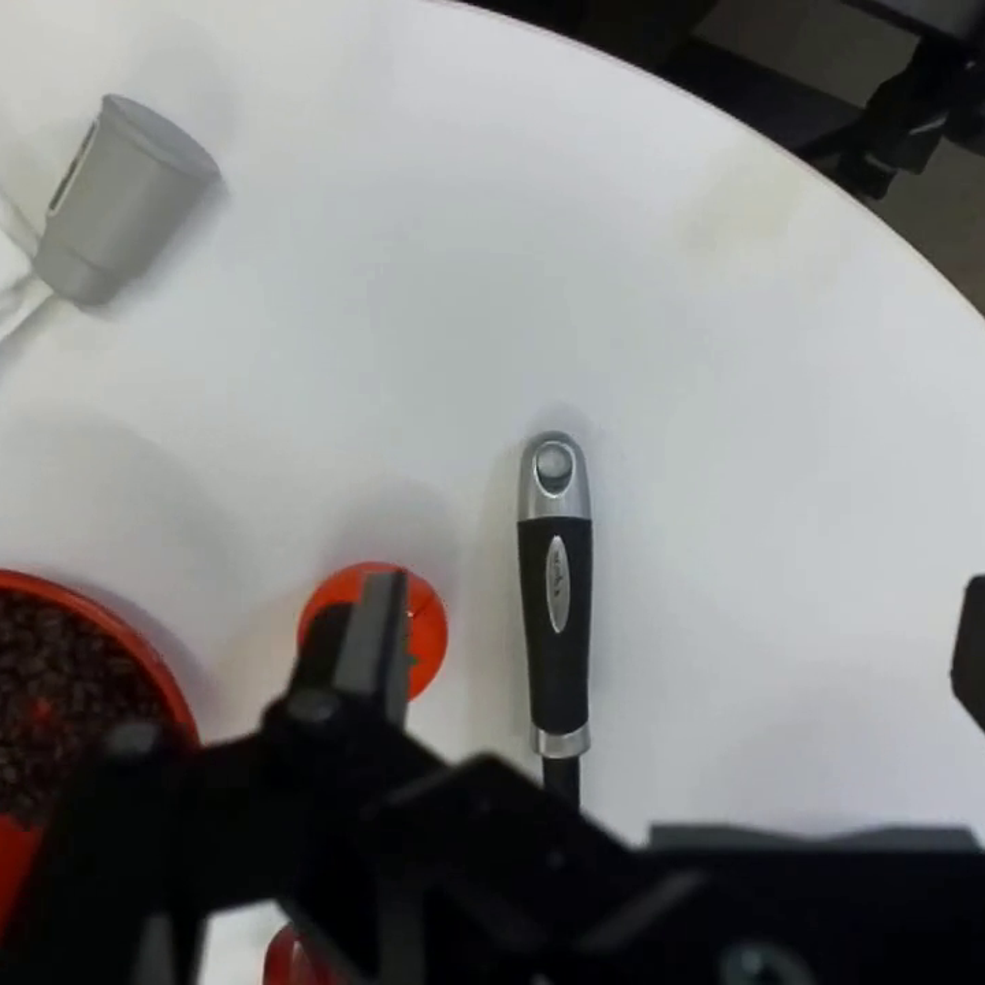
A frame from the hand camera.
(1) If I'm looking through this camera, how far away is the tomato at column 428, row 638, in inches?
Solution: 15.2 in.
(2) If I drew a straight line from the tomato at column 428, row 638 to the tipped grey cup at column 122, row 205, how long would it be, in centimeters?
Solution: 19.8 cm.
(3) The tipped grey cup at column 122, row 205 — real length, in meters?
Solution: 0.078 m.
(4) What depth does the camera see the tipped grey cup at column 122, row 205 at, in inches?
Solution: 14.7 in.
